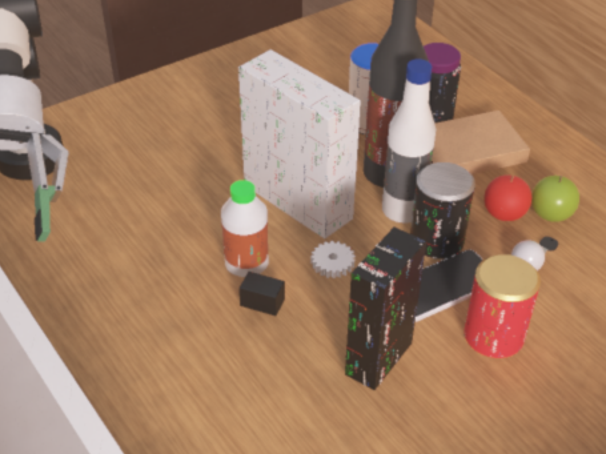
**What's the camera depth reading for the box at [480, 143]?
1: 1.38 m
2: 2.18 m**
1

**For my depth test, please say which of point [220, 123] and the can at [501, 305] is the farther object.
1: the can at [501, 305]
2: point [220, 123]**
2

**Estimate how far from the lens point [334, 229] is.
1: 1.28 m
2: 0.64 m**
1

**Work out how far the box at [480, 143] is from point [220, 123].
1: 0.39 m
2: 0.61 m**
1

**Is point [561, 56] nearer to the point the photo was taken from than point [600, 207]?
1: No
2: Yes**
1

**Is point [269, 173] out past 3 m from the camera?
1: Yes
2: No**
2

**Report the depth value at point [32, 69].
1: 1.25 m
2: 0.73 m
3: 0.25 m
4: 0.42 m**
1

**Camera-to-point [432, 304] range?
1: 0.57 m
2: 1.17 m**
2

